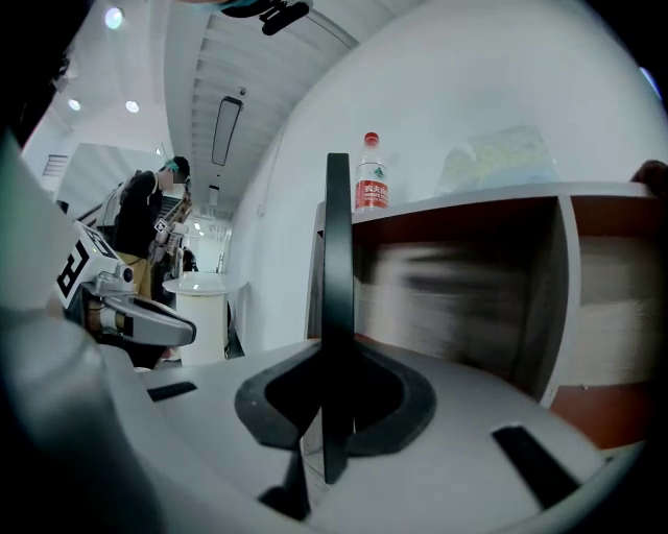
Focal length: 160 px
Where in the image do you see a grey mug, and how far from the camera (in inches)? No grey mug in view, so I can't say.
quick q: the shelf at <471, 203> under 10 inches from the cam? True or false? true
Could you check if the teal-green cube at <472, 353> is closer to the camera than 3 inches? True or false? I can't find the teal-green cube in this picture.
What's nearer the camera in this picture, pixel <339, 143> or pixel <435, 172>? Reply in plain English. Pixel <435, 172>, I think.
